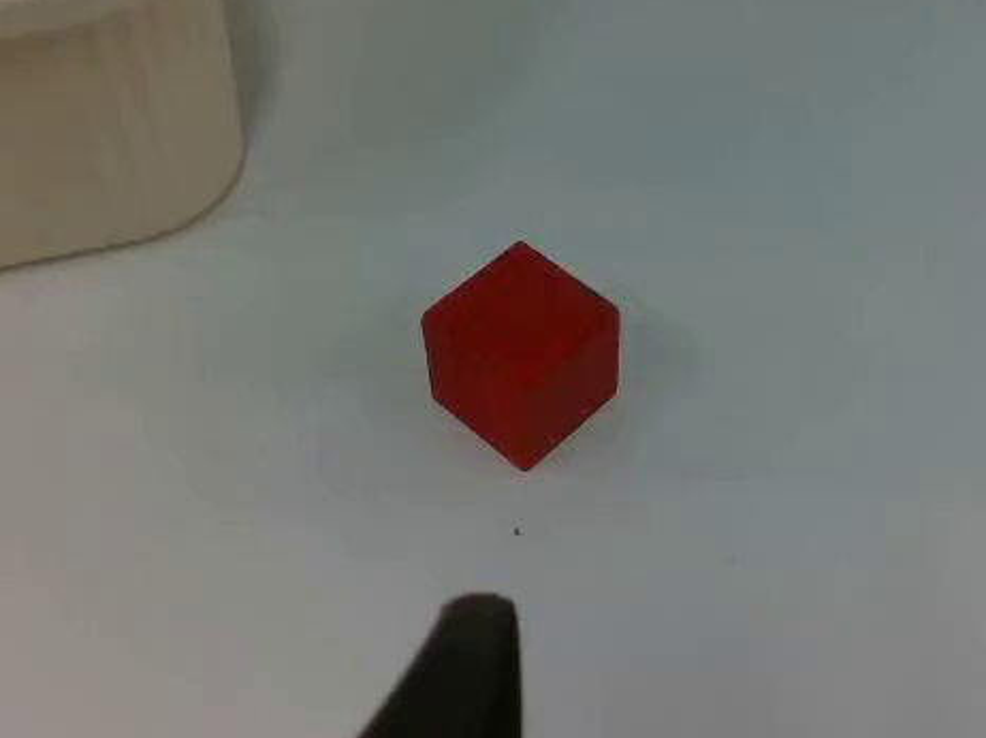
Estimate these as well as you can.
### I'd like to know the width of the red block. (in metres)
0.066

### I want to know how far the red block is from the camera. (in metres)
0.438

